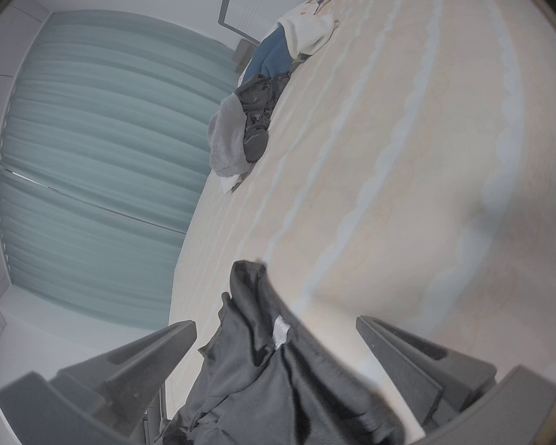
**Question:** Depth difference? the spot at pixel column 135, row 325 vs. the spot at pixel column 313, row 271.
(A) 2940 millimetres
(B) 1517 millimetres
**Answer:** (B)

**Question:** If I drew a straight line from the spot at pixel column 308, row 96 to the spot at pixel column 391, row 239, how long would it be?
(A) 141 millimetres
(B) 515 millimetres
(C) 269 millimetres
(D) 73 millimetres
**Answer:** (C)

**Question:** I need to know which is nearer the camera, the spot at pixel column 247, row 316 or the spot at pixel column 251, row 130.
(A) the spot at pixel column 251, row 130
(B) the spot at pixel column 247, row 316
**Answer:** (B)

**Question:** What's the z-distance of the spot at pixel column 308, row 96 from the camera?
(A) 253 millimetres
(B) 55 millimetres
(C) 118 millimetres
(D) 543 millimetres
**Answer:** (A)

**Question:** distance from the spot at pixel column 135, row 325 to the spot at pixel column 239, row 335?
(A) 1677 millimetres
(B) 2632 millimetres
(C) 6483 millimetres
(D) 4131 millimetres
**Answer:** (B)

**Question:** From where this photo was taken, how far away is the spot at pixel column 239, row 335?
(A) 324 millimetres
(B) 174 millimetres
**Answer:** (B)

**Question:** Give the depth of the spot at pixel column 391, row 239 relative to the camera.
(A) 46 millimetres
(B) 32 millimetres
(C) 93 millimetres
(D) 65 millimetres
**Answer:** (C)

